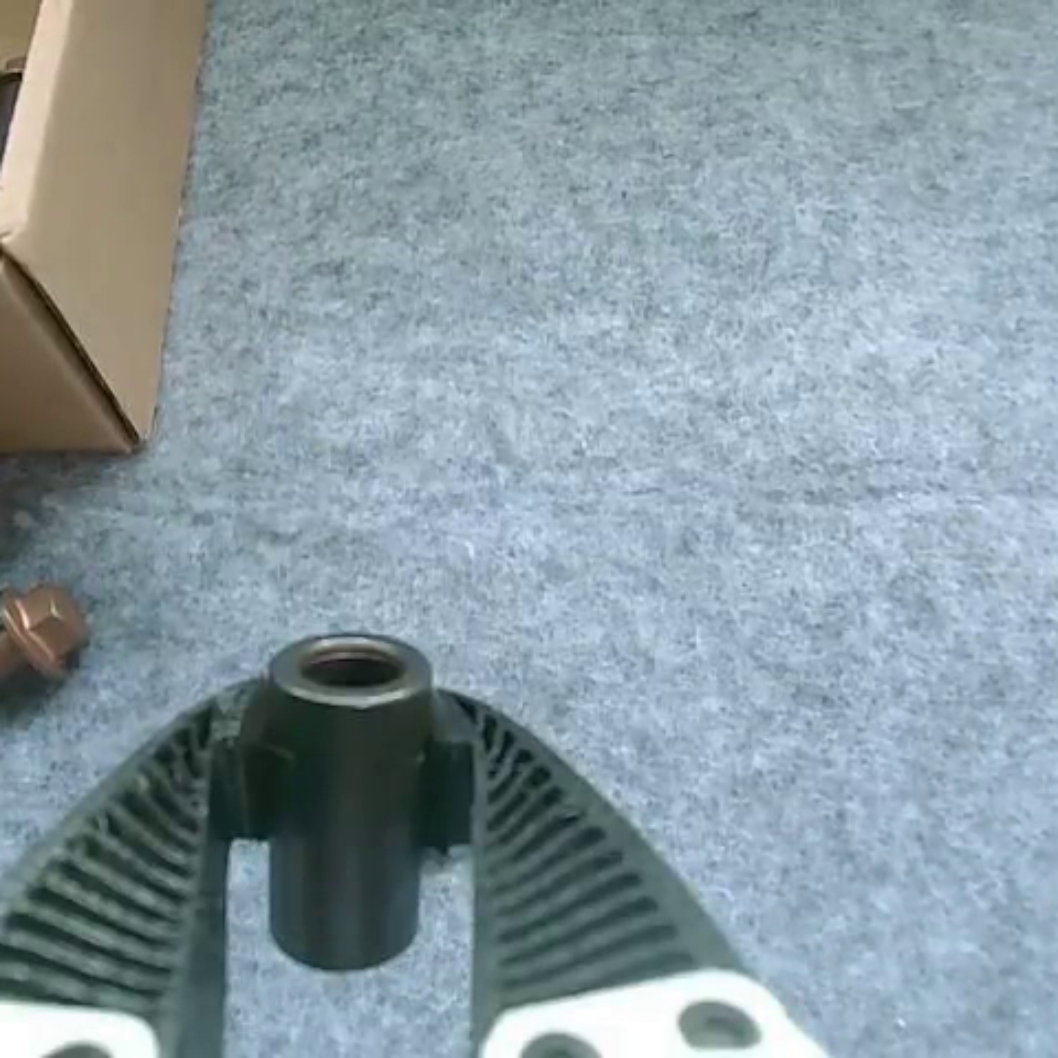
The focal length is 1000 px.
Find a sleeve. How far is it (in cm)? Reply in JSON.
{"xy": [336, 805], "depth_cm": 11.2}
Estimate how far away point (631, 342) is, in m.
0.22
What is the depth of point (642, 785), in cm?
18.3
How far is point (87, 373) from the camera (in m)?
0.19
